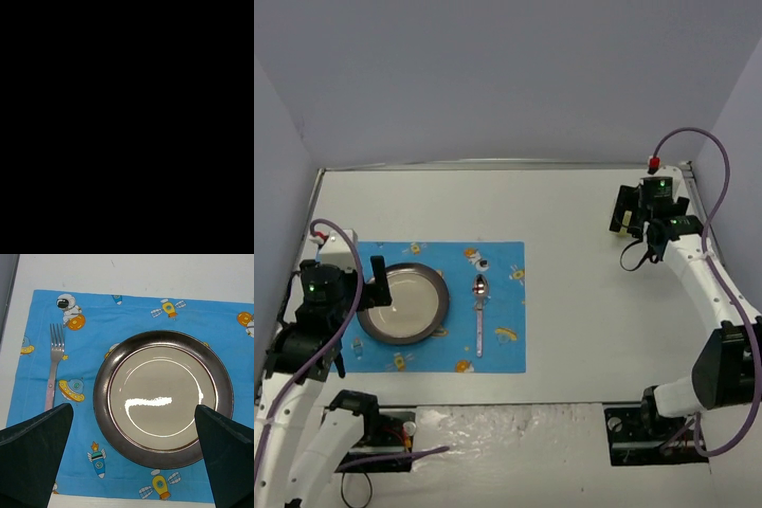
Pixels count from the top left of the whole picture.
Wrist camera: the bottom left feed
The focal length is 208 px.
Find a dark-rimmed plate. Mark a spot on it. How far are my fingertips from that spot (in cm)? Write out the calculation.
Where the fingertips would meet: pixel (133, 407), depth ≈ 14.9 cm
Dark-rimmed plate: pixel (101, 397), depth ≈ 33.0 cm
Forward = object depth − fingertip depth = 33.0 − 14.9 = 18.1 cm
Right of the fingertips ≈ -5.7 cm
Down from the fingertips ≈ 0.4 cm
Distance = √(forward² + right² + down²) = √(18.1² + (-5.7)² + 0.4²) = 19.0 cm
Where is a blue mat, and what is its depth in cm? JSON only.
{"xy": [133, 312], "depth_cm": 38.7}
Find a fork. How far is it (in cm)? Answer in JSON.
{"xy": [52, 378], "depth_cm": 36.1}
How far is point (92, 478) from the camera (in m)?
0.328
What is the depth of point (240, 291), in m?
0.400
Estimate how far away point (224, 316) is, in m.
0.387
